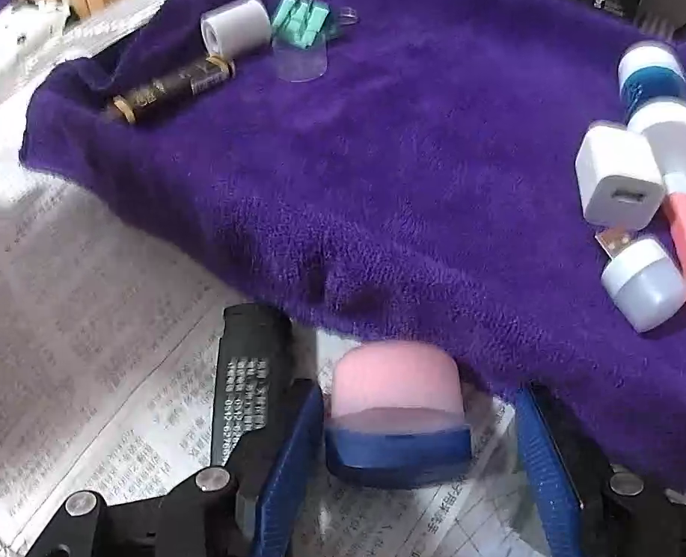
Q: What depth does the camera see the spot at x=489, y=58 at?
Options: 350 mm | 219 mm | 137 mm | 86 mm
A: 219 mm
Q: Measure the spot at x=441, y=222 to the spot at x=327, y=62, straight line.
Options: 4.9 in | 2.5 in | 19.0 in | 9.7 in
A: 4.9 in
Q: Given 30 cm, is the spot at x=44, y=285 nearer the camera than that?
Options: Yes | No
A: Yes
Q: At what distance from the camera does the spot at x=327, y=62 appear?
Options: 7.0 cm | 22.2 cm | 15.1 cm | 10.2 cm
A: 22.2 cm
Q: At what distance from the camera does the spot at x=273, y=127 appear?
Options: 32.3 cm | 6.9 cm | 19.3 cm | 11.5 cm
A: 19.3 cm
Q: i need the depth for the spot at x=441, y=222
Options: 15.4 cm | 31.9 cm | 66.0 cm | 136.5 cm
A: 15.4 cm
